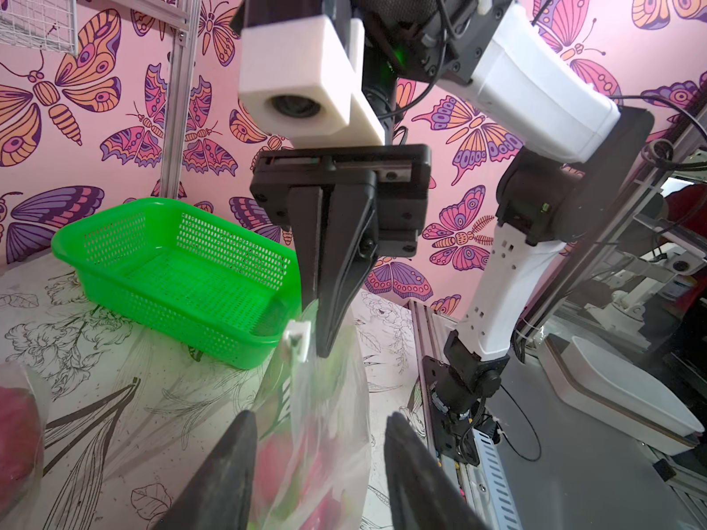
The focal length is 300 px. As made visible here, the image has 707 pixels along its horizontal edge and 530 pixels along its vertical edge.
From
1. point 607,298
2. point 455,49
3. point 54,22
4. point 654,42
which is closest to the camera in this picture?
point 455,49

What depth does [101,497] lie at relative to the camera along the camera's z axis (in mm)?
269

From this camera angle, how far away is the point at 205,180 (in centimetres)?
76.6

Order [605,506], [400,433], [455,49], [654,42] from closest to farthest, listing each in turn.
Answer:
[400,433] → [455,49] → [605,506] → [654,42]

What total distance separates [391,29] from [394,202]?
10.8cm

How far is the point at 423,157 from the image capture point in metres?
0.16

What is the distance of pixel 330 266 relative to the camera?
0.487 feet

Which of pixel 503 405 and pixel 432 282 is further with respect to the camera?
pixel 432 282

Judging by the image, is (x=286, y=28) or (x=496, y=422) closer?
(x=286, y=28)

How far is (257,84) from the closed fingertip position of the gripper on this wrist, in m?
0.11

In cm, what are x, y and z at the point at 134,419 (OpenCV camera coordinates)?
(-26.1, 17.3, 33.3)

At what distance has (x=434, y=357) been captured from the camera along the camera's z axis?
67.3 centimetres

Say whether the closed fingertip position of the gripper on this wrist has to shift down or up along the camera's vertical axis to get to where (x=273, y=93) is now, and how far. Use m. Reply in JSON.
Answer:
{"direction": "up", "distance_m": 0.104}

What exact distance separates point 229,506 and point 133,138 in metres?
0.77

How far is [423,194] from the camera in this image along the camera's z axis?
17.5 cm

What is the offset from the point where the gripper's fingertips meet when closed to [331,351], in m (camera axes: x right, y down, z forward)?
(-0.001, -0.009, 0.051)

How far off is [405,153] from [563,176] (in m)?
0.27

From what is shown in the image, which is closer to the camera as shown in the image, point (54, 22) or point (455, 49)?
point (455, 49)

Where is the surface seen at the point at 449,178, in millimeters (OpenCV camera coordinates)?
(215, -187, 703)

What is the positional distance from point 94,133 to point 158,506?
595 millimetres

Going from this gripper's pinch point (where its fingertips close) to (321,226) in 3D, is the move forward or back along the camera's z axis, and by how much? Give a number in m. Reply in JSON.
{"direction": "forward", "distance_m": 0.060}

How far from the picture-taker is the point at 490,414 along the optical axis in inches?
23.71

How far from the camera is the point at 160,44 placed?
58.8 centimetres

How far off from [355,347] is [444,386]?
1.458ft

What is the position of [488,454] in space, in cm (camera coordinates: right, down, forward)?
(22.0, 29.3, 52.2)

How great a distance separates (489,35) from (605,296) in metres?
1.37

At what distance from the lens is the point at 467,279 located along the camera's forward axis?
2.628 ft
